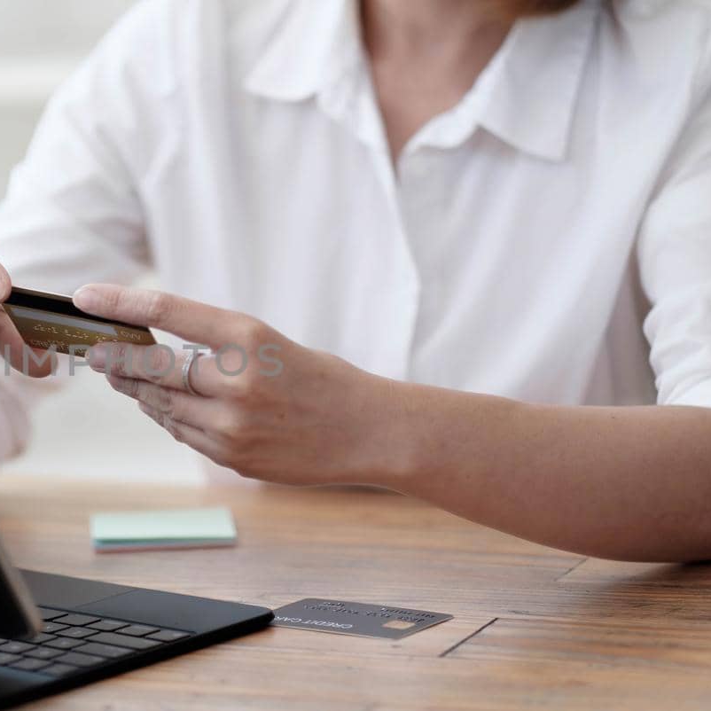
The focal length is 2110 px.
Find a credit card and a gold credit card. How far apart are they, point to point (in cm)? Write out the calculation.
Credit card: pixel (355, 618), depth: about 101.0 cm
Gold credit card: pixel (66, 324), depth: about 100.0 cm
Gap across the image: about 19.7 cm
Depth gap = 101.0 - 100.0 = 1.0 cm
Total distance = sqrt(gap across the image^2 + depth gap^2) = sqrt(19.7^2 + 1.0^2) = 19.7 cm
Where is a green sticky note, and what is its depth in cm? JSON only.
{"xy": [162, 529], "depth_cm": 117.9}
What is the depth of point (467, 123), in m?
1.350
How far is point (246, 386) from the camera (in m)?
1.002
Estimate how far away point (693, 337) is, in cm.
117.0
